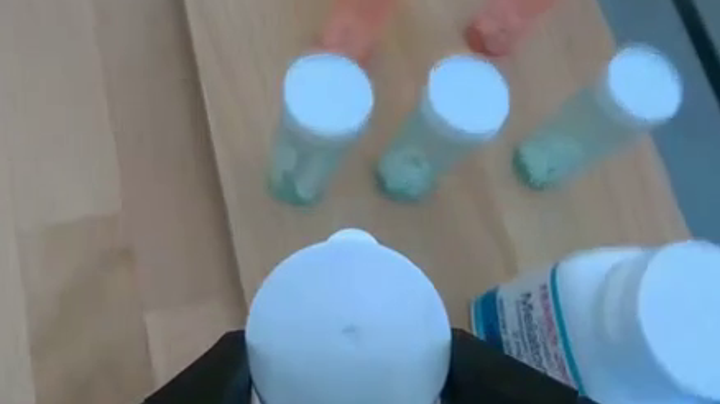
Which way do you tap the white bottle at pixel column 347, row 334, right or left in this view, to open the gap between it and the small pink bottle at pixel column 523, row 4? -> left
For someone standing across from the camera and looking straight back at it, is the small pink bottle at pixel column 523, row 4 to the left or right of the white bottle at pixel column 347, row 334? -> left
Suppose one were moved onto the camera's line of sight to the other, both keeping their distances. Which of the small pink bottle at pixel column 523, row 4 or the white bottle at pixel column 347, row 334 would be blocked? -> the small pink bottle
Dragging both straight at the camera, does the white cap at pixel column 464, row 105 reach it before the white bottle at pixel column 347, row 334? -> no
